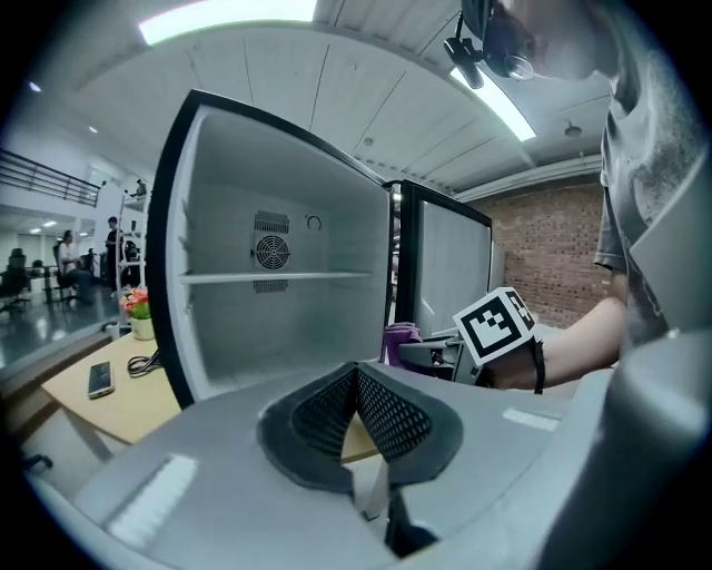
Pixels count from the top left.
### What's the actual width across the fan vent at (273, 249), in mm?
approximately 83 millimetres

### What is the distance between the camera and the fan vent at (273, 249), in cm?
approximately 37.7 centimetres

